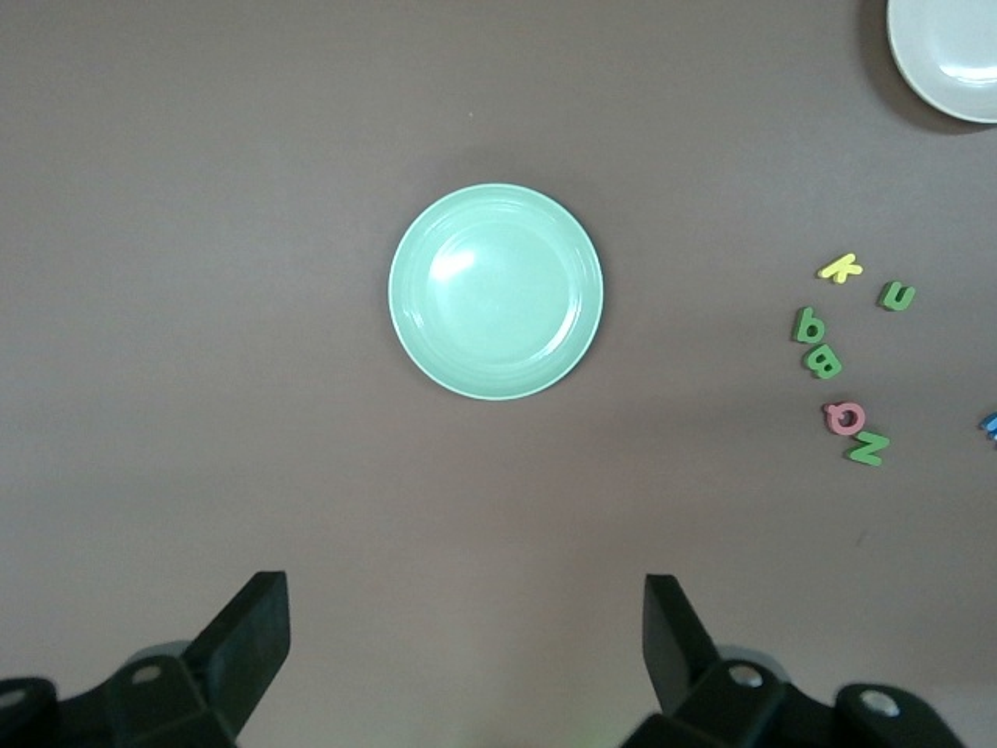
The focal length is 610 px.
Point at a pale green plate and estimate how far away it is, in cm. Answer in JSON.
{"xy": [496, 276], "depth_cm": 57.9}
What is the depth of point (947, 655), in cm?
62.7
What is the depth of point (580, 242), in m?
0.553
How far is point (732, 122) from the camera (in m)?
0.549
